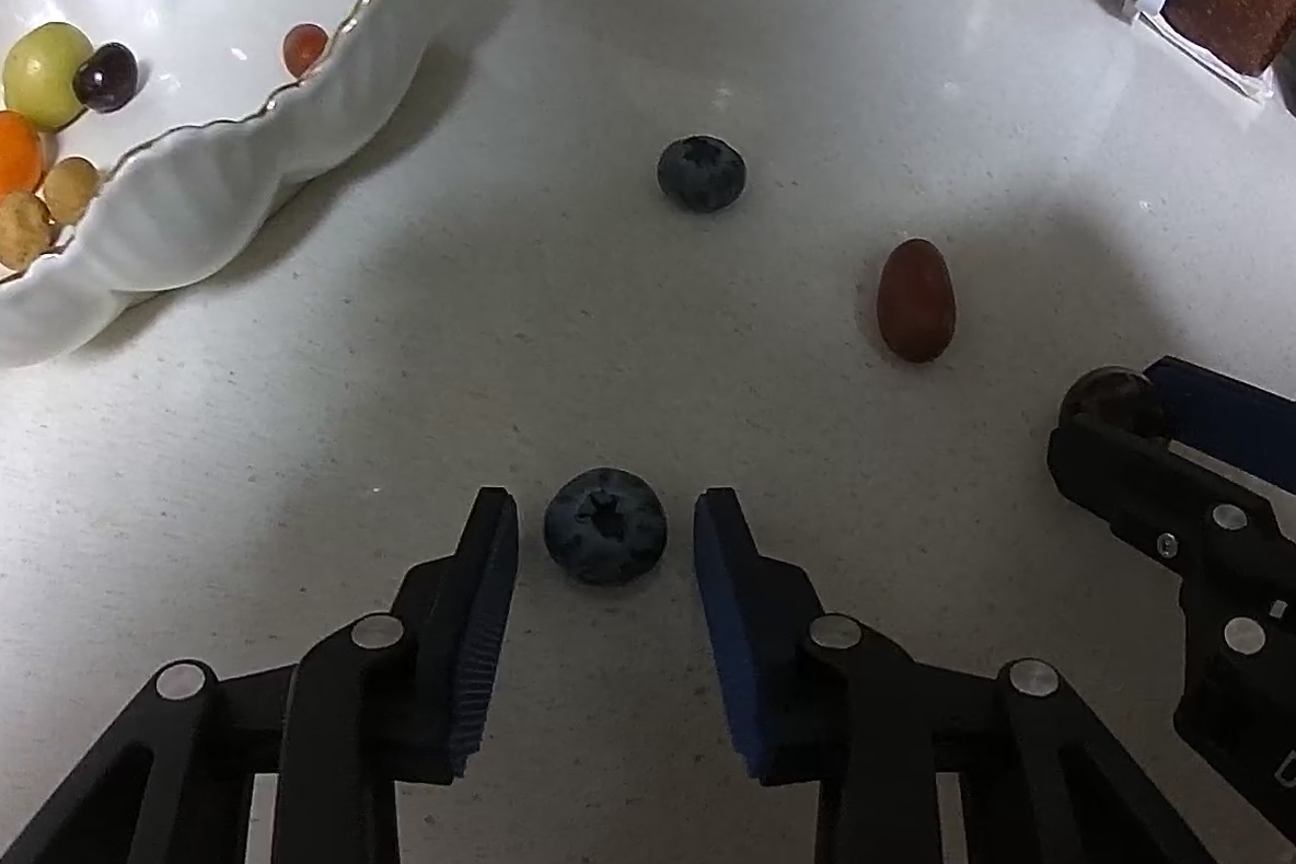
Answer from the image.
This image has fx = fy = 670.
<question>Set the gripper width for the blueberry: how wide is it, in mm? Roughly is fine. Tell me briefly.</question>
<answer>Probably around 22 mm.</answer>
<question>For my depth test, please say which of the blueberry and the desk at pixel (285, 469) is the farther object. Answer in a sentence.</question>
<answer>The desk is further.</answer>
